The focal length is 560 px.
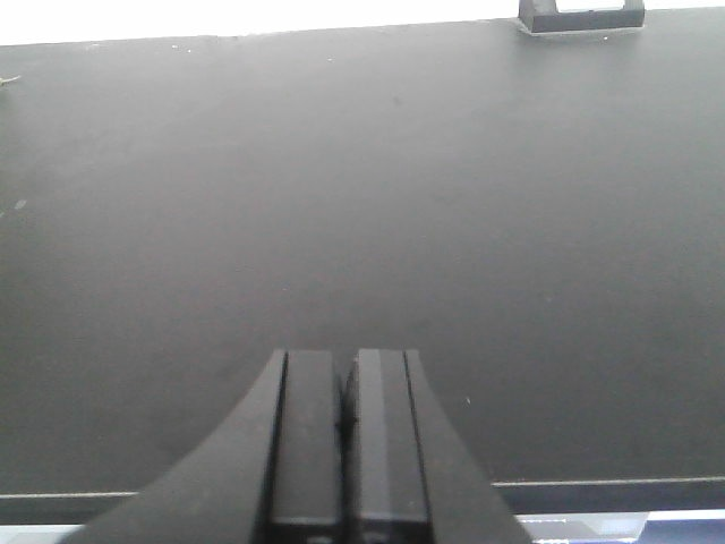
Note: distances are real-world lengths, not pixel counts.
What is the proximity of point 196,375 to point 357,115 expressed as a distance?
1.168 feet

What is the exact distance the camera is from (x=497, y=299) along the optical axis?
1.077ft

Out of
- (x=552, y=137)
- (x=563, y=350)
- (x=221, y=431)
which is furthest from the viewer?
(x=552, y=137)

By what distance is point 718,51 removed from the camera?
2.158 ft

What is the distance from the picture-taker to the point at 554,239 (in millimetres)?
374

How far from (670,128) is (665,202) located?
0.427 ft

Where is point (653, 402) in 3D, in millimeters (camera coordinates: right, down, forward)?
(144, 74, 268)

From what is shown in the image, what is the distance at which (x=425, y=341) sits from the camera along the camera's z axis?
0.30 metres

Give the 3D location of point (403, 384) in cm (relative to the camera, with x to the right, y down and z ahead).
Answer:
(1.0, 2.5, 10.1)

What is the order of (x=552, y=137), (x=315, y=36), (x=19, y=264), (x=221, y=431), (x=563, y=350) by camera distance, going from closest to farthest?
(x=221, y=431) < (x=563, y=350) < (x=19, y=264) < (x=552, y=137) < (x=315, y=36)

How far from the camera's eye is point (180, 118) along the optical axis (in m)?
0.60

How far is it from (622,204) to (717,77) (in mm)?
301

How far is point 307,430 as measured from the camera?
9.2cm

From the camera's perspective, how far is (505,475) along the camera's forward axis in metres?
0.24

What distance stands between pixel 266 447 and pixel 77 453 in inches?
8.72

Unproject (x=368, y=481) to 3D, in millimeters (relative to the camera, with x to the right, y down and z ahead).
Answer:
(3, 33, 78)

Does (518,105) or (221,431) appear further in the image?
(518,105)

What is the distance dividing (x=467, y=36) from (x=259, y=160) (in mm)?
447

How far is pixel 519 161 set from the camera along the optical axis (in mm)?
464

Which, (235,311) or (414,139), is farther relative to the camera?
(414,139)

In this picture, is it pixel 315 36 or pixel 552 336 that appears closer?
pixel 552 336

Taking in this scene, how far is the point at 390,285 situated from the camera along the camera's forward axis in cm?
34.6

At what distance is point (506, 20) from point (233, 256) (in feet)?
2.22
